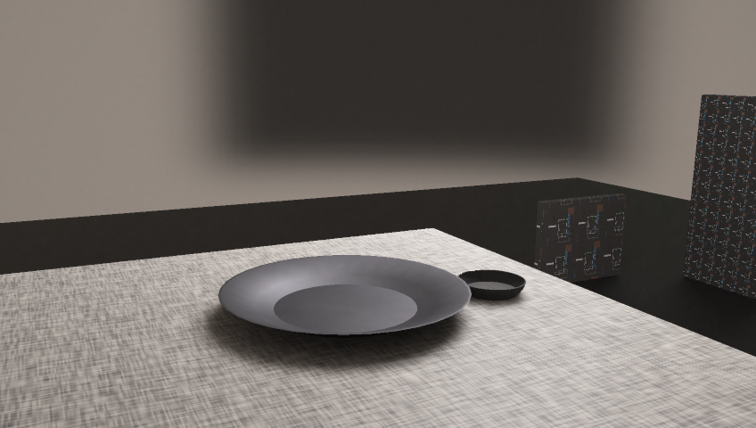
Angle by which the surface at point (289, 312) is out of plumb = 90°
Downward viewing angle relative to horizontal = 12°
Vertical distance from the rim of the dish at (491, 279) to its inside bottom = 13 mm
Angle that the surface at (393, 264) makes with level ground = 24°
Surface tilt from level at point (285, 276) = 24°
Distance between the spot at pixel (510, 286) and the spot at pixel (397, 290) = 136 mm
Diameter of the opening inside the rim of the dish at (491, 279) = 76 mm
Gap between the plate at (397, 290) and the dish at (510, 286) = 11 mm
